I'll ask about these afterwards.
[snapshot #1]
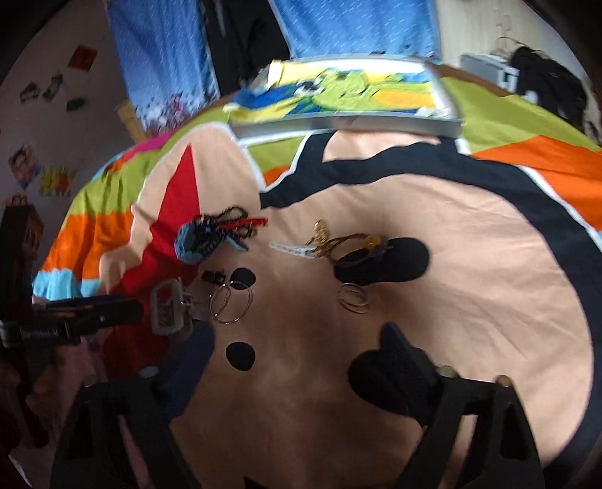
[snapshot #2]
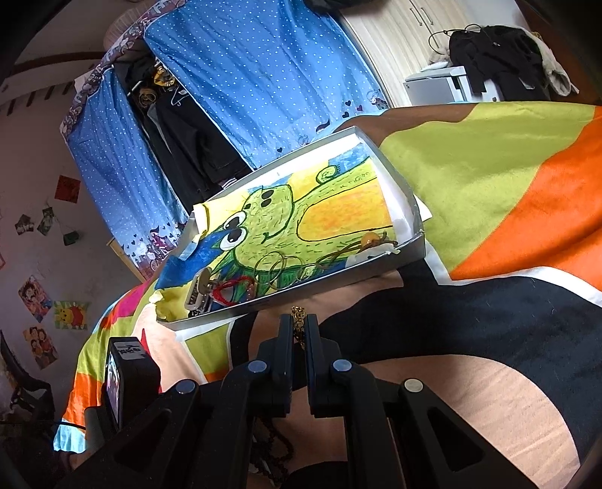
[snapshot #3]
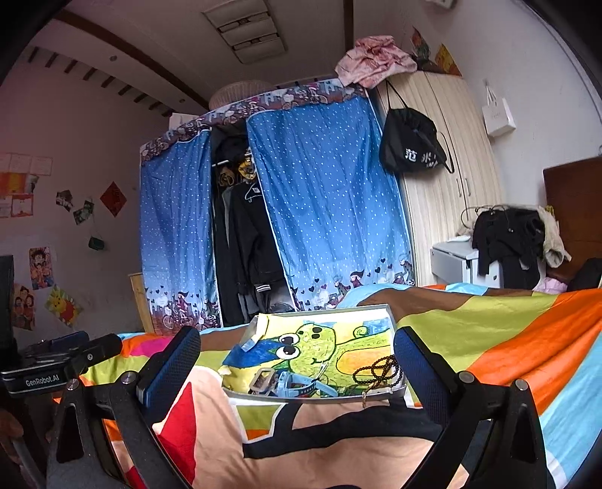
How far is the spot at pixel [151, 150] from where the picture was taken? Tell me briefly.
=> Its depth is about 1232 millimeters.
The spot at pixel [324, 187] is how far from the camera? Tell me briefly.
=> About 1107 millimeters.
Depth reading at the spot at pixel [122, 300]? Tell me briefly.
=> 2007 millimeters, roughly.
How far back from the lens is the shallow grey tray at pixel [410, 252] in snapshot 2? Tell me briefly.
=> The camera is 174 millimeters from the shallow grey tray at pixel [410, 252] in snapshot 2.
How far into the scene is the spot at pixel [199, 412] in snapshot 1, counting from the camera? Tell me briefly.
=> The spot at pixel [199, 412] in snapshot 1 sits about 154 millimeters away.
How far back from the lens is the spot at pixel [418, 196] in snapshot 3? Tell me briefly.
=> Estimated at 1042 millimeters.
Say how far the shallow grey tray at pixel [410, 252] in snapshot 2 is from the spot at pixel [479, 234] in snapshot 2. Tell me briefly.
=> roughly 69 millimeters
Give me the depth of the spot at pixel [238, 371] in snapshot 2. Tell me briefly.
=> The spot at pixel [238, 371] in snapshot 2 sits about 71 millimeters away.
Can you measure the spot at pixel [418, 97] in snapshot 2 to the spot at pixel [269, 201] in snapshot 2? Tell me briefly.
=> It comes to 796 millimeters.
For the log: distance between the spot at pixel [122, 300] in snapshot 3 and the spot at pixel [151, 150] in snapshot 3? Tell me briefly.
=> Estimated: 1713 millimeters.
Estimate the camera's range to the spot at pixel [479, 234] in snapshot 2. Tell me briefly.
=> Close to 153 millimeters.
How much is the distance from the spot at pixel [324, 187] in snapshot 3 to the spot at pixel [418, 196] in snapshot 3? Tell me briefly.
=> roughly 493 millimeters
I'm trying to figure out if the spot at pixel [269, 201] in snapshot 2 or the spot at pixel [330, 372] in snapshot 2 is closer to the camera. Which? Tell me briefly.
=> It's the spot at pixel [330, 372] in snapshot 2.
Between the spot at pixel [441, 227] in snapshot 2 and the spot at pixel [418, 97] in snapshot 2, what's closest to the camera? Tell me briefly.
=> The spot at pixel [441, 227] in snapshot 2 is nearer the lens.
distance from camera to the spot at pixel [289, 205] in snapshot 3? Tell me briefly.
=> Around 1145 millimeters.
